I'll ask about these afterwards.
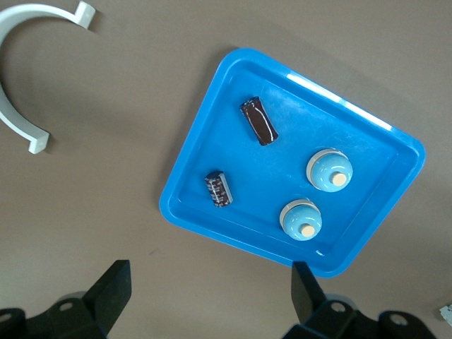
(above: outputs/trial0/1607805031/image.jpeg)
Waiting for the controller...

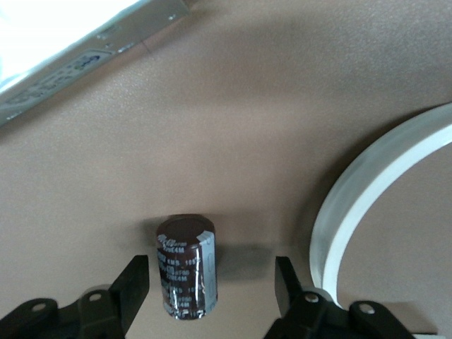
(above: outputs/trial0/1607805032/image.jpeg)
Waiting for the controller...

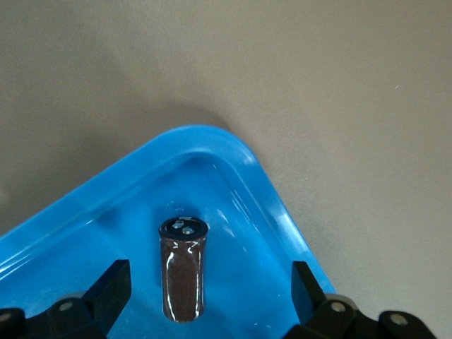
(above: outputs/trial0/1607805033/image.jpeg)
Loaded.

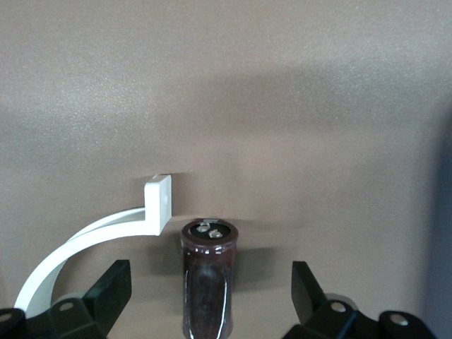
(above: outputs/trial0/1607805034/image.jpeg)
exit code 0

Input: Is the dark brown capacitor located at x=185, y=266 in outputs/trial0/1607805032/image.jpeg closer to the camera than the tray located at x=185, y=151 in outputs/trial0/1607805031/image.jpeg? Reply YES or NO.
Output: YES
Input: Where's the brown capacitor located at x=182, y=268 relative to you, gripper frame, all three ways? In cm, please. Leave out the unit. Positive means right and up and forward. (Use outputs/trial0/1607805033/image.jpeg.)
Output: (-1.7, 0.5, 0.0)
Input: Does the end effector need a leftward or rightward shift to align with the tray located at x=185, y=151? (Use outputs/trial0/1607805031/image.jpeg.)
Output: left
